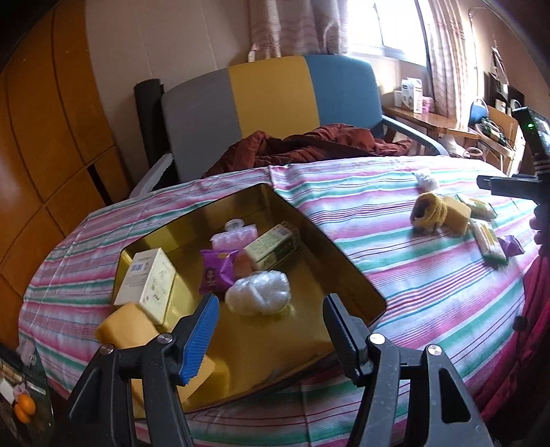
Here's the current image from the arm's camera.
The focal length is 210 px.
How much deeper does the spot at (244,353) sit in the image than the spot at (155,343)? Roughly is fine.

Estimated 0.13 m.

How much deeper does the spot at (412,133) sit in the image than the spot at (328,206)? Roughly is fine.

Estimated 0.35 m.

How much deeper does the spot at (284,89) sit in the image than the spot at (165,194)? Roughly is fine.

Estimated 0.28 m.

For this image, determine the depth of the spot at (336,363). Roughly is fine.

Maybe 0.17 m.

